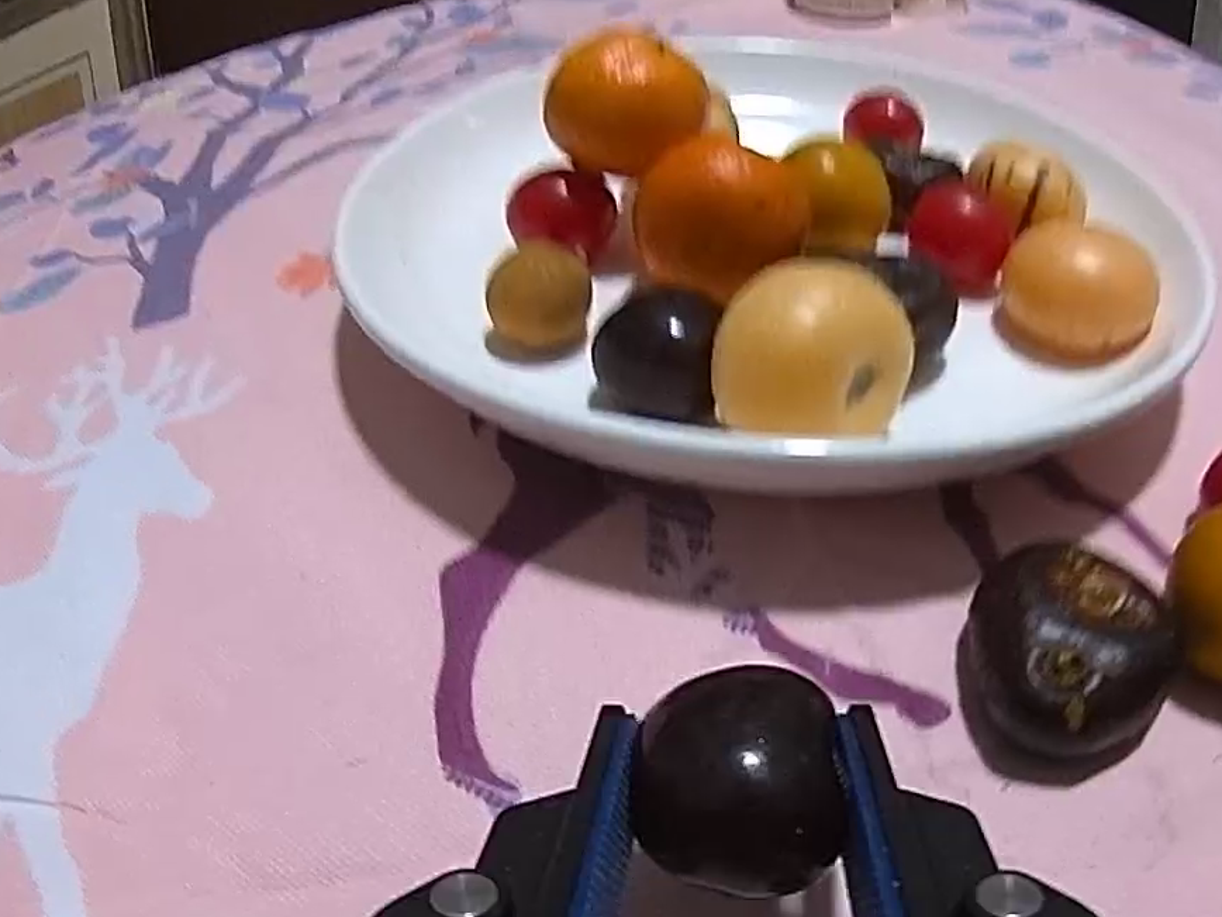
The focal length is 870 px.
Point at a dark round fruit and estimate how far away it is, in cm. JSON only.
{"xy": [732, 803], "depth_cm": 10.2}
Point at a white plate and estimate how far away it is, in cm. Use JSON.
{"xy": [420, 226], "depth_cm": 24.0}
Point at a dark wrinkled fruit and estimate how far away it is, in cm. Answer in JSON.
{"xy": [1069, 651], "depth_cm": 14.1}
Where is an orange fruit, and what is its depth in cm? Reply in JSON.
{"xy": [622, 97], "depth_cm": 20.7}
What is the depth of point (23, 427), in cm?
20.3
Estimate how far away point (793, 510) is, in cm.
19.0
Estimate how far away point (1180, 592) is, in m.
0.152
